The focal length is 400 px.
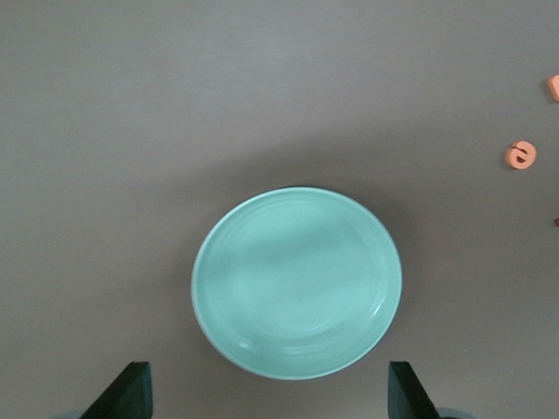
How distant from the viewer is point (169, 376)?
1.383 feet

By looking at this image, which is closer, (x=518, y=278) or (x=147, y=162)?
(x=147, y=162)

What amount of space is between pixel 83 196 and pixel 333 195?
0.229m

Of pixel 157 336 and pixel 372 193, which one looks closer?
pixel 372 193

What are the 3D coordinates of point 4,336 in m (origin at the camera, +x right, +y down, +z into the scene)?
(-0.274, 0.127, 0.406)

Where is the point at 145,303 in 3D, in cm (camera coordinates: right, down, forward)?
(-13.3, 9.4, 40.1)

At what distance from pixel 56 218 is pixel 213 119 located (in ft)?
0.570

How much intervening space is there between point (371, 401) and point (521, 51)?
0.386m

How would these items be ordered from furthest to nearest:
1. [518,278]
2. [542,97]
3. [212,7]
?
[518,278] > [542,97] > [212,7]

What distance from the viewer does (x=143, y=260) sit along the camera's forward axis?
0.391 meters

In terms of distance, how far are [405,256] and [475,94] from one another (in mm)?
166

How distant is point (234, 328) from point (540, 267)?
12.74 inches

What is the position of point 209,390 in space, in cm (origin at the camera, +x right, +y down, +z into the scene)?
(-7.5, 19.4, 42.7)

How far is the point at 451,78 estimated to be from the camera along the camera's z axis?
14.09 inches

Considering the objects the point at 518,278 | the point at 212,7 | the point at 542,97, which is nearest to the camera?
the point at 212,7

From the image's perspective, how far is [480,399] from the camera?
44.1 centimetres

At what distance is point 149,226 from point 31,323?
159 millimetres

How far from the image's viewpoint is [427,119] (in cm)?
36.6

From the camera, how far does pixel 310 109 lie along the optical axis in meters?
0.361

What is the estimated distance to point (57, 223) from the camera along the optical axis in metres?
0.380

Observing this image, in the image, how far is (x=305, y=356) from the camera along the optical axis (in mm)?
407

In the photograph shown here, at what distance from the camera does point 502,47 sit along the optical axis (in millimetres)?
352

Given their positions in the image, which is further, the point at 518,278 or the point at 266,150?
the point at 518,278
